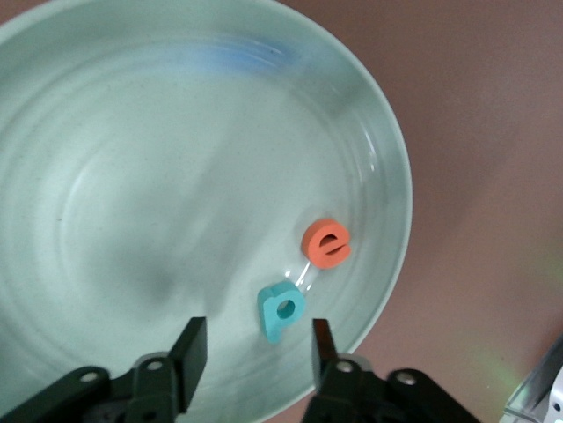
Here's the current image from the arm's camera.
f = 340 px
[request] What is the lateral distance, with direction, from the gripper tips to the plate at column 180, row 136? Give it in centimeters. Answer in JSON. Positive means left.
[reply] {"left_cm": 3}
